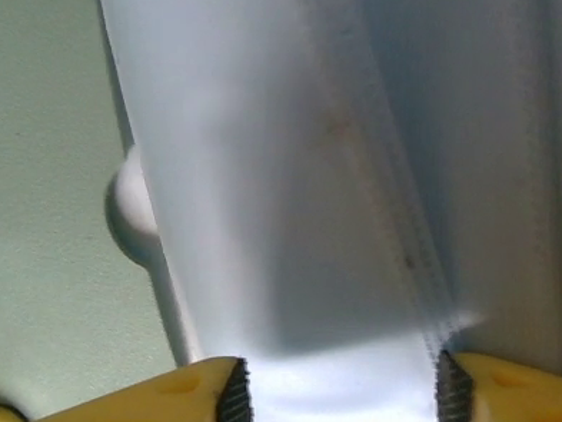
Input: From the fingertips, how would one move along the gripper's axes to arrive at the muted-green wallet, in cm?
Output: Left: 6.9 centimetres, then up: 3.1 centimetres, then forward: 3.5 centimetres
